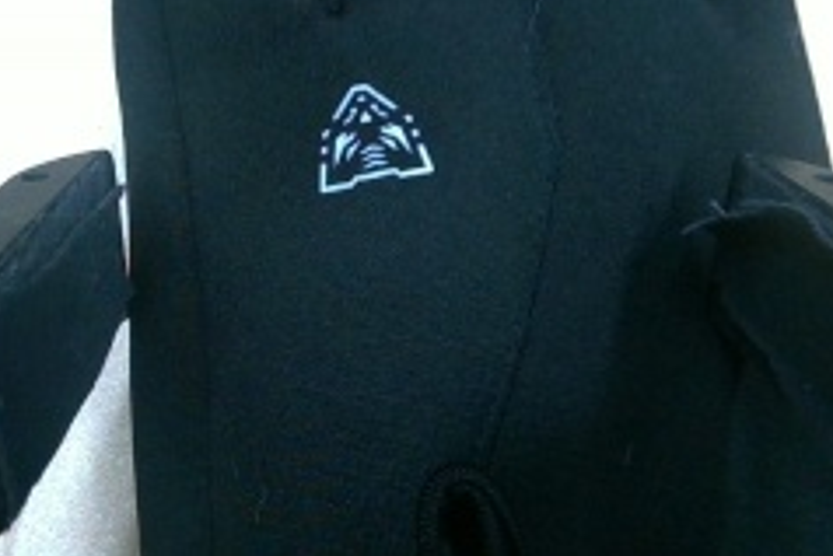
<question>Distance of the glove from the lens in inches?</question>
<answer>Roughly 4.0 inches</answer>
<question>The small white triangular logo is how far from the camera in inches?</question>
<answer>Roughly 4.3 inches</answer>
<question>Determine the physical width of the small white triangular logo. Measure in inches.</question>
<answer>Roughly 0.6 inches</answer>
